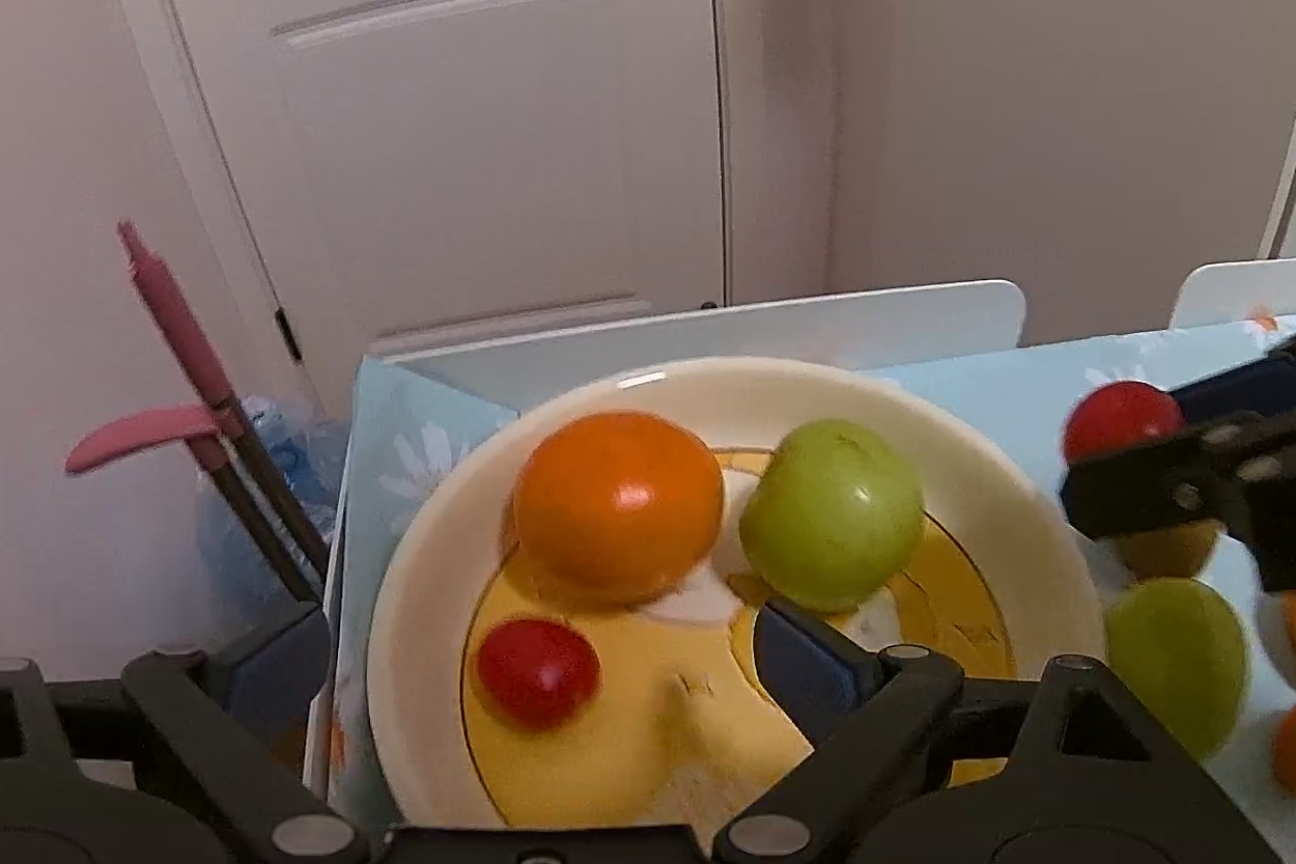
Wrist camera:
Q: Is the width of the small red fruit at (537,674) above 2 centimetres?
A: yes
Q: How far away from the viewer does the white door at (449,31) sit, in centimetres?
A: It's about 96.6 centimetres away.
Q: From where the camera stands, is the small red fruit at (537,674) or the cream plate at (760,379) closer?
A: The small red fruit is nearer.
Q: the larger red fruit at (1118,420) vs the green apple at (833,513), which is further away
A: I'd go with the green apple.
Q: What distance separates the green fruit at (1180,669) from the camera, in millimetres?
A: The depth is 138 millimetres.
